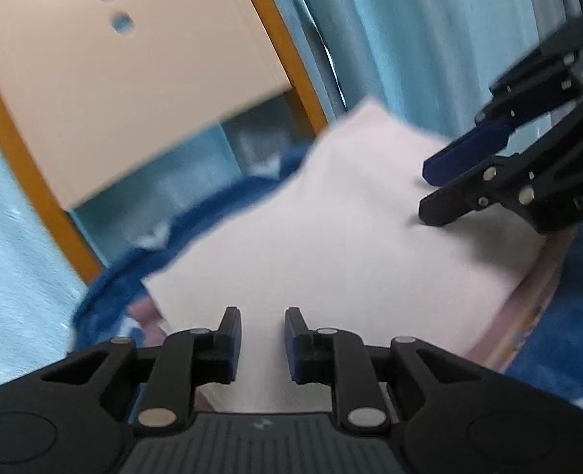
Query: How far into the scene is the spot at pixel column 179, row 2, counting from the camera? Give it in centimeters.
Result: 36.3 cm
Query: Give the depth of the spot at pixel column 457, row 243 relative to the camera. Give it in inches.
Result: 7.3 in
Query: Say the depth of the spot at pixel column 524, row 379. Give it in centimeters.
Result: 17.0 cm
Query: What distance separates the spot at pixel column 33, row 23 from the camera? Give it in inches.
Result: 10.8 in
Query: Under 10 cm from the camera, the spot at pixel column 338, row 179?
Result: no
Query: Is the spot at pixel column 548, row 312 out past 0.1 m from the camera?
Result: yes
